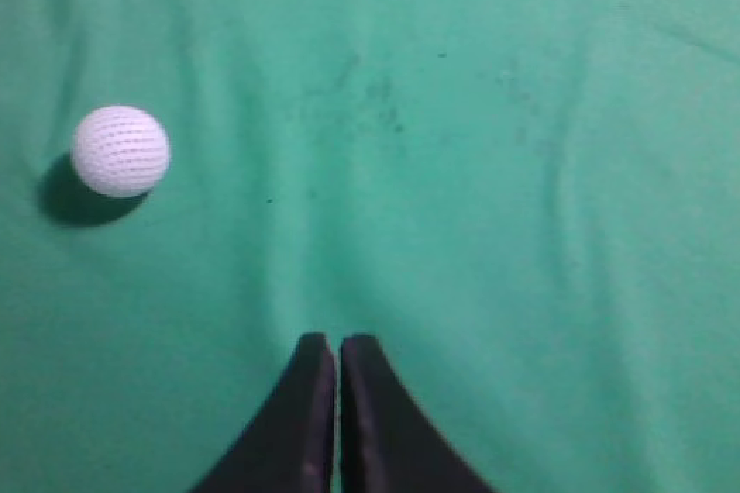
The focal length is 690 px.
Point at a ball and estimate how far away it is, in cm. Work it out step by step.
Location: (123, 151)
Edge pixels: (72, 152), (169, 152)
Size in the image = 169 − 72 = 97 px
Actual size ≈ 4.0 cm
Depth = focal length × actual size / size in the image = 690 × 4.0 / 97 = 28.5 cm
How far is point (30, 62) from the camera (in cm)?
34.0
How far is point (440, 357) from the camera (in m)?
0.300
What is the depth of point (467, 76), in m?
0.339
